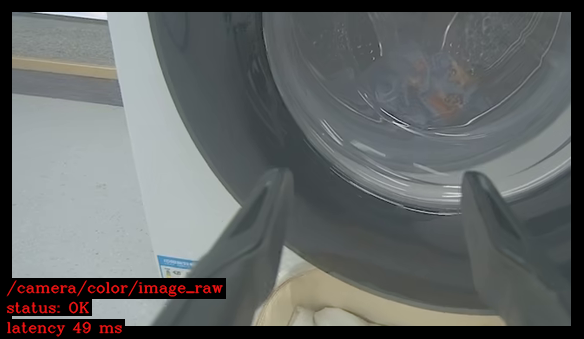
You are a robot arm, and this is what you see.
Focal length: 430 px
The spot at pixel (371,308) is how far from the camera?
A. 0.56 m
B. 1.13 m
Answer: A
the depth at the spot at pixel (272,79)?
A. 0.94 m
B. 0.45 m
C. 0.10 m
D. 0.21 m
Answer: B
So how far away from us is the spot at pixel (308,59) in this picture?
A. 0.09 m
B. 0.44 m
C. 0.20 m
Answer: B
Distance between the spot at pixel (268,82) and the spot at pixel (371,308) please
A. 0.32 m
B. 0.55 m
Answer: A
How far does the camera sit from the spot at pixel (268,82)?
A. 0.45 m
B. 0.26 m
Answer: A
